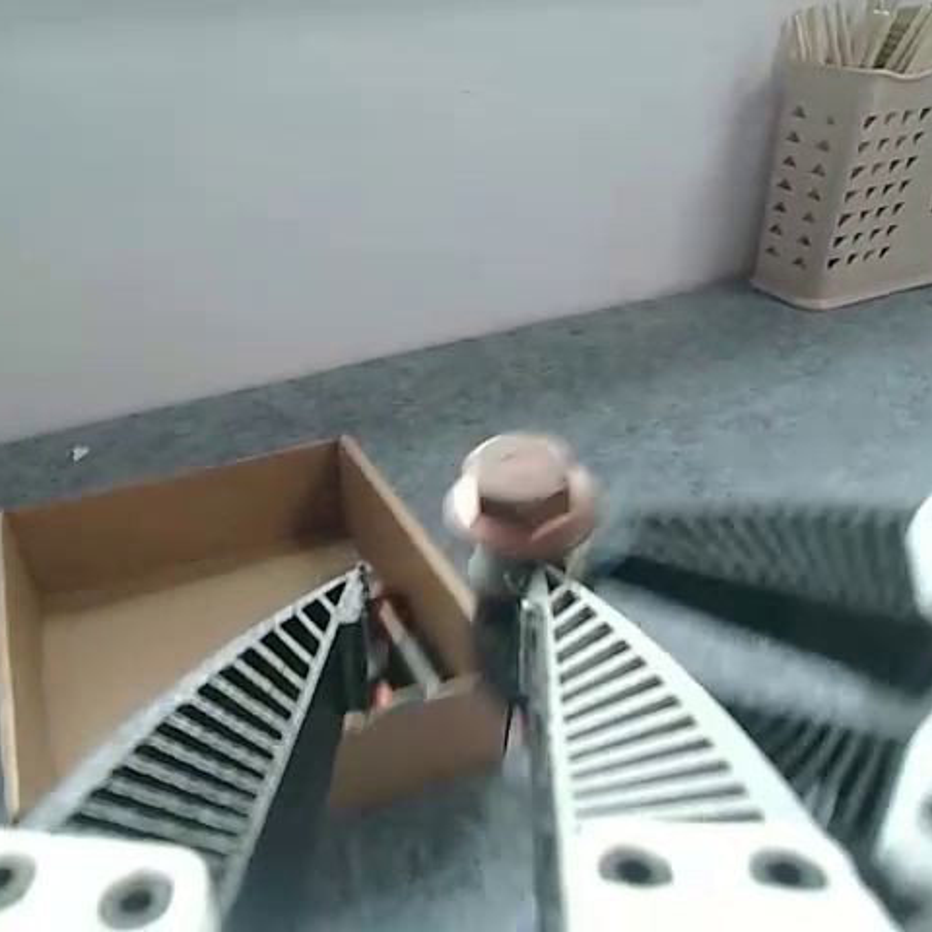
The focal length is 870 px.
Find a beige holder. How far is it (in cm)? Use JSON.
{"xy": [874, 167], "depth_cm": 56.6}
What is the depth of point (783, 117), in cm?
59.2
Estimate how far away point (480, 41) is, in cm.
47.7
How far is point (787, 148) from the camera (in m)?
0.596
